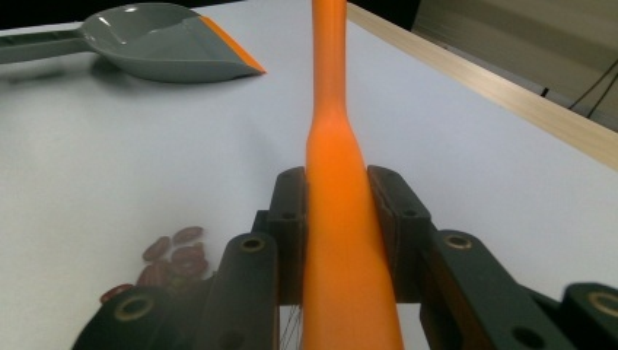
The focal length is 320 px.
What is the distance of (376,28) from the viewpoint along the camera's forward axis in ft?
1.611

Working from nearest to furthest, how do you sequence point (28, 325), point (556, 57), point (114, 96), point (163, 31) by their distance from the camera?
point (28, 325), point (114, 96), point (163, 31), point (556, 57)

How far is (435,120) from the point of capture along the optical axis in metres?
0.281

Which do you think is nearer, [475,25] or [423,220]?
[423,220]

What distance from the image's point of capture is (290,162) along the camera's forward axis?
0.235 metres

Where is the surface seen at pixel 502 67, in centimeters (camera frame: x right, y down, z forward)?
(80.0, -44.0, 129.9)

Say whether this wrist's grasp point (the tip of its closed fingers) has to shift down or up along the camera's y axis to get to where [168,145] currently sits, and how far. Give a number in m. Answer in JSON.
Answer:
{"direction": "up", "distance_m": 0.029}

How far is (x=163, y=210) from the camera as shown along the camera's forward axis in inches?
7.82

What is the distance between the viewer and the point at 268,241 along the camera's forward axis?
72 millimetres

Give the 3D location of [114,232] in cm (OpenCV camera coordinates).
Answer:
(-11.4, 3.4, 18.5)

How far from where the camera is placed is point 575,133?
0.311m

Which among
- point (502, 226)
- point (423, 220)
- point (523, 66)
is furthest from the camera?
point (523, 66)

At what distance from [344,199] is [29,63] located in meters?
0.402

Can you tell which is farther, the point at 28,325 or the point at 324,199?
the point at 28,325

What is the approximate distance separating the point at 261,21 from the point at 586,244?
42.8 cm

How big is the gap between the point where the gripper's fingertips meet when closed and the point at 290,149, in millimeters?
138

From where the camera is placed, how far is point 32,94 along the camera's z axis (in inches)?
11.32

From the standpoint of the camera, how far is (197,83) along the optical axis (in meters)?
0.311

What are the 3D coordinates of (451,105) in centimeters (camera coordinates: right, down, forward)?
(13.6, -6.5, 30.0)

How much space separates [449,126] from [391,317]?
244mm

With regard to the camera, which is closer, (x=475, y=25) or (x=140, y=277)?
(x=140, y=277)

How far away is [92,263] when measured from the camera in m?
0.171

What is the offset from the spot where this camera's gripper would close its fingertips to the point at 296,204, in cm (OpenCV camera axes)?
(-1.2, 0.1, -2.9)

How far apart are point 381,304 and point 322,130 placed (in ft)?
0.190

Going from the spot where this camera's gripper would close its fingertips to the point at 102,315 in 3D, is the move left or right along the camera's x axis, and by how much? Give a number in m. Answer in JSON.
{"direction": "left", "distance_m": 0.044}

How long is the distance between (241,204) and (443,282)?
0.159 m

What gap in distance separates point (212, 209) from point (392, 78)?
9.31 inches
